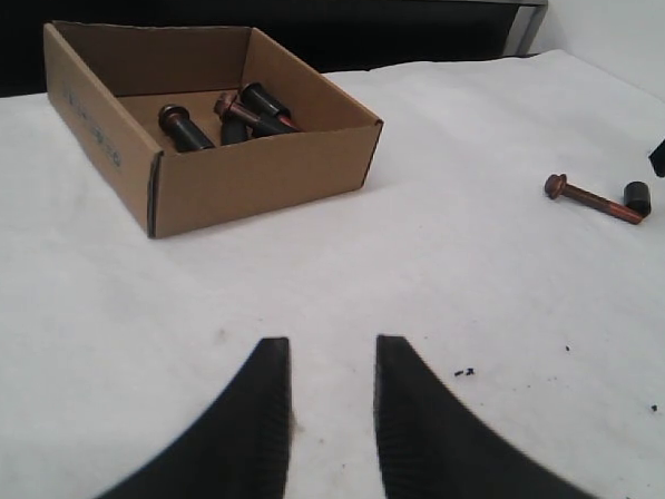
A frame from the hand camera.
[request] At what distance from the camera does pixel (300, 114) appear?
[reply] 0.389 m
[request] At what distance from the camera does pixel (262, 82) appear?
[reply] 0.413 m
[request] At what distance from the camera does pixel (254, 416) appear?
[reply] 0.085 m
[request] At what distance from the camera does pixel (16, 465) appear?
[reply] 0.181 m
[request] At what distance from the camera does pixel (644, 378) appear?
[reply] 0.287 m
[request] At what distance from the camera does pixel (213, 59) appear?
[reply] 0.404 m
